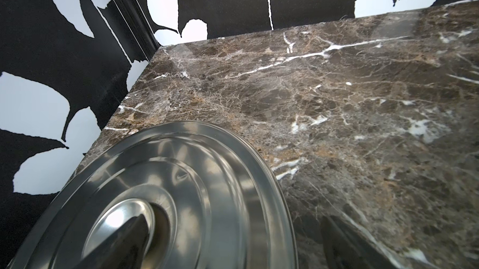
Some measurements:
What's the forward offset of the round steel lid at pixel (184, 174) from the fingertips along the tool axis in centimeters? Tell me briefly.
8.6cm forward.
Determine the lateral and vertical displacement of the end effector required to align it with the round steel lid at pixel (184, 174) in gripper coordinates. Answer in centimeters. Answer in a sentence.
The gripper should go 5.2cm left and 4.7cm down.
